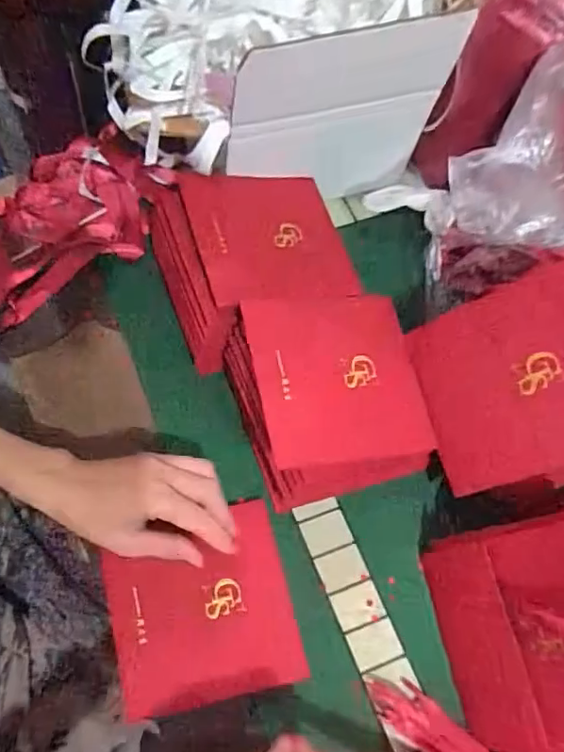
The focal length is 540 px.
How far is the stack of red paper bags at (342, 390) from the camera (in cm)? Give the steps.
Endpoints: (297, 300), (356, 492)
Real span ≈ 16.7 cm
Span in pixels = √((356 − 297)² + (492 − 300)²) = 201 px
Distance from the camera = focal length × real span ÷ span in pixels = 540 × 16.7 ÷ 201 = 44.9 cm
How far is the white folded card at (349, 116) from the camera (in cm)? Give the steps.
Endpoints: (223, 171), (474, 11)
Real span ≈ 25.9 cm
Span in pixels = √((474 − 223)² + (171 − 11)²) = 298 px
Distance from the camera = focal length × real span ÷ span in pixels = 540 × 25.9 ÷ 298 = 46.9 cm
